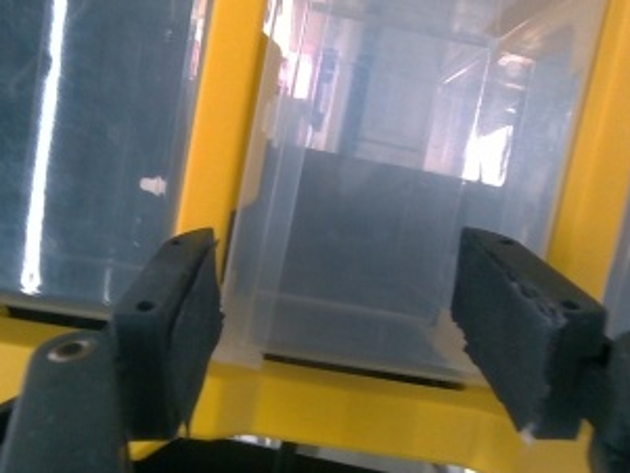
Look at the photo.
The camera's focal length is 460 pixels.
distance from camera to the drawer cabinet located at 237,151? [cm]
10.3 cm
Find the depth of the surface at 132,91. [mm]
107 mm
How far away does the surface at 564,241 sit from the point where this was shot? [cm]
11.6 cm
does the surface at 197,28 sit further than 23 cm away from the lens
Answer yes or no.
no
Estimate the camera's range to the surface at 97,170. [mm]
107 mm
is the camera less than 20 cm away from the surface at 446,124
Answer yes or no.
yes
